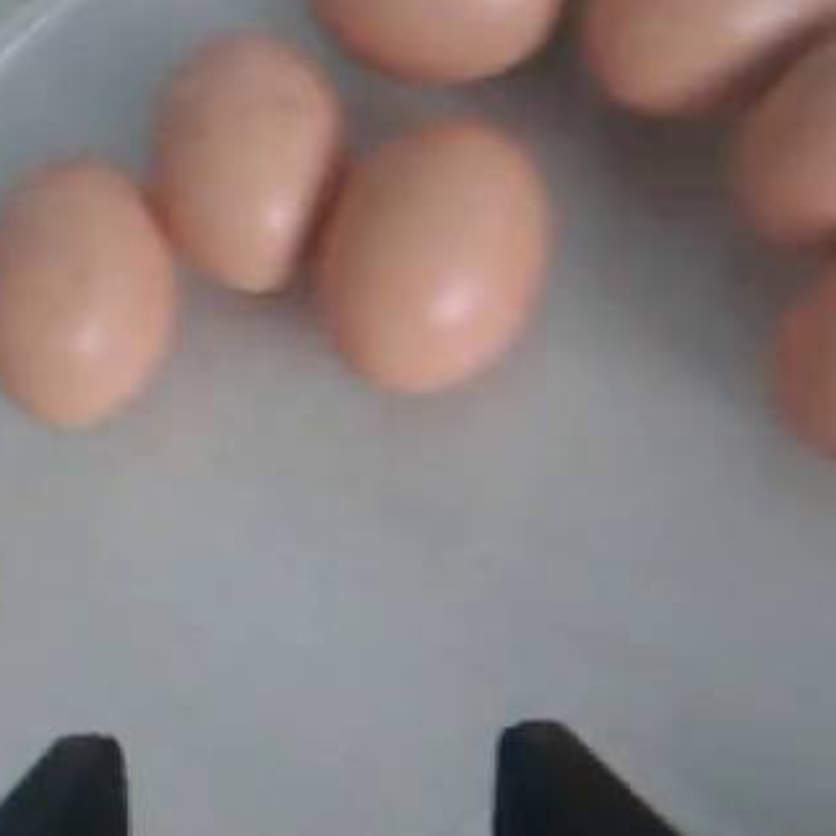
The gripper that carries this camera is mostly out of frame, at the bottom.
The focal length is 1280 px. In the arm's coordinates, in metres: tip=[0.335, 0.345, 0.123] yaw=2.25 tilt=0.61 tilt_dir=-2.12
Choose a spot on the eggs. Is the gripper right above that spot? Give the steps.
Eggs: pixel (428, 253)
Spot straight below the gripper: (451, 790)
Error right in the image ≈ 0.001 m
Error up in the image ≈ 0.098 m
Image right, in the arm's axes = (cos(yaw), sin(yaw)) = (cos(2.25), sin(2.25)) = (-0.628, 0.778)
Image up, in the arm's axes = (-sin(yaw), cos(yaw)) = (-0.778, -0.628)
Move = error right × image right + error up × image up = 0.001 × (-0.628, 0.778) + 0.098 × (-0.778, -0.628) = (-0.077, -0.061) m
Target = tip + move = (0.335, 0.345) + (-0.077, -0.061) = (0.258, 0.284) m
Distance to move = √((-0.077)² + (-0.061)²) = 0.098 m
Lined up (within 0.02 m)? 0.098 ≥ 0.02, so no
